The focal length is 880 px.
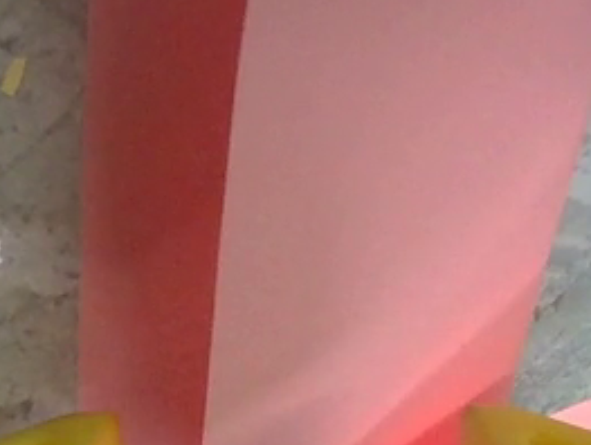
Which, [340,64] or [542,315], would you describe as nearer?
[340,64]

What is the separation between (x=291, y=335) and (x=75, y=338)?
2.5 cm

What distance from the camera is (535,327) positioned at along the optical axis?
0.624 feet

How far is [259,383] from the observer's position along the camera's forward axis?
0.336 ft

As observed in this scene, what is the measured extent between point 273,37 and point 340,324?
42 millimetres

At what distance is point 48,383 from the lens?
0.102 m

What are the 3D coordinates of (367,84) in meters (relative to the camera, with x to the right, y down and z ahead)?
(0.008, -0.016, 0.099)

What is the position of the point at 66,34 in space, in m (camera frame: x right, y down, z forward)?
(-0.022, -0.018, 0.083)

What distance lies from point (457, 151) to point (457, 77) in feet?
0.038

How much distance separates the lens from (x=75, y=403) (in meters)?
0.106

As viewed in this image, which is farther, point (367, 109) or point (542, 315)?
point (542, 315)

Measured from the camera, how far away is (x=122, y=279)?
101 millimetres

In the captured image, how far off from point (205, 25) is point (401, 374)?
6.4cm

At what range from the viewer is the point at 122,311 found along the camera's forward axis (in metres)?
0.103

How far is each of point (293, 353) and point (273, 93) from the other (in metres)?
0.034

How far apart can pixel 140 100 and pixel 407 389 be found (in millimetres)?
65

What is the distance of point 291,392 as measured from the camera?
0.108 meters

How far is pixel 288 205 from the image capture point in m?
0.096

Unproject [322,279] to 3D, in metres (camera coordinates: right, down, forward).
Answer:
(0.003, 0.007, 0.106)

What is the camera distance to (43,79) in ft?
0.274
